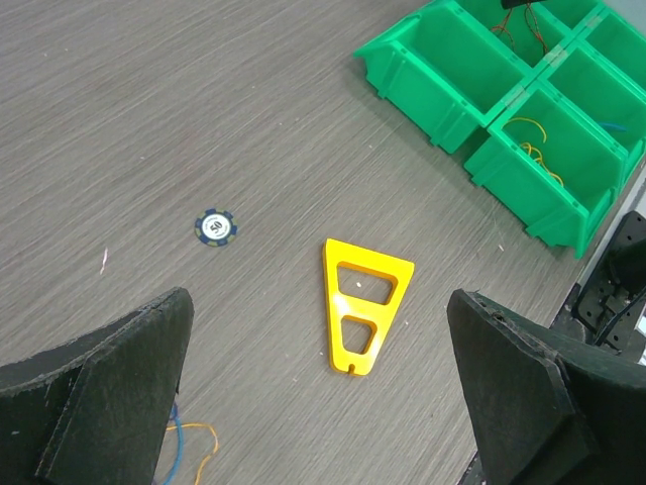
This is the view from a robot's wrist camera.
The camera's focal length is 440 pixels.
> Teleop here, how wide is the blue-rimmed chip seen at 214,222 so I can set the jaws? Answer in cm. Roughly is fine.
I'd say 4 centimetres.
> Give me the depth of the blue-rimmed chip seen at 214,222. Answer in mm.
Close to 432 millimetres.
